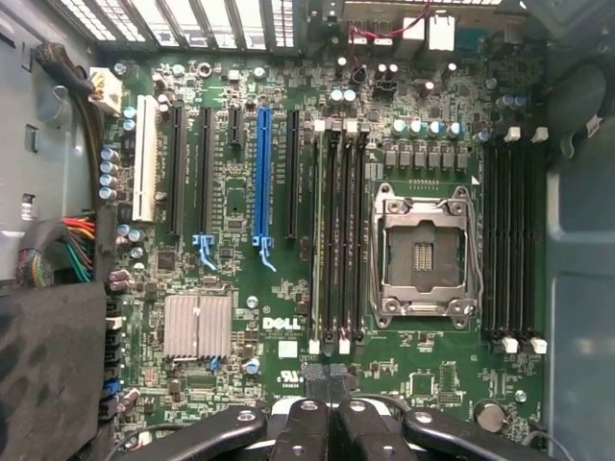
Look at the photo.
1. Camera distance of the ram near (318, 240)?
25.4 cm
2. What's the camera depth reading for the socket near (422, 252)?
27.2 cm
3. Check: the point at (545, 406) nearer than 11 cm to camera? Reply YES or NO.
NO
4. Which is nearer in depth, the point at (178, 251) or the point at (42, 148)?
the point at (42, 148)
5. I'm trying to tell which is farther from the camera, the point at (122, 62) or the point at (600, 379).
the point at (122, 62)
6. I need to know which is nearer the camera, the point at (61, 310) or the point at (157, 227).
the point at (61, 310)
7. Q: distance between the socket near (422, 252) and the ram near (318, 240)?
7.8 cm
